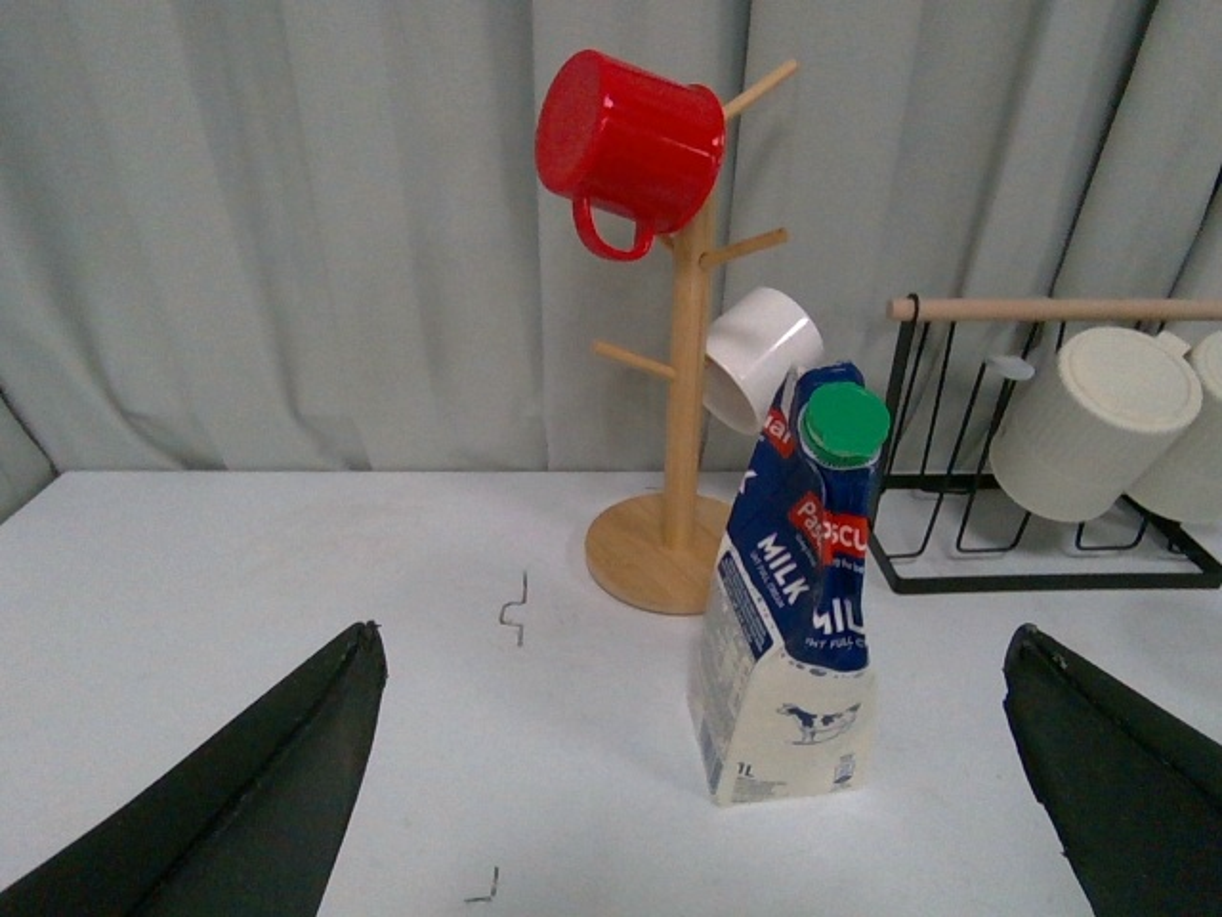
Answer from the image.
Question: If a lidar swept both from the same distance, which of the cap seen at <846, 419> or the cup would it hit with more beams?
Answer: the cup

Question: If the arm adds an item to the left end of the row formed by the cup and the cap seen at <846, 419>, which one does it go next to, the cup or the cap seen at <846, 419>?
Answer: the cup

Question: Could a hand that only just wraps around the cap seen at <846, 419> manage to wrap around the cup?
Answer: no

Question: If you spun the picture half a turn, which of the cup or the cap seen at <846, 419> would sit higher in the frame?
Answer: the cap

Question: Suppose the cap seen at <846, 419> leans over sideways onto the cup. Which side of the cap seen at <846, 419> should be propped, left or right, camera's view?
Answer: left

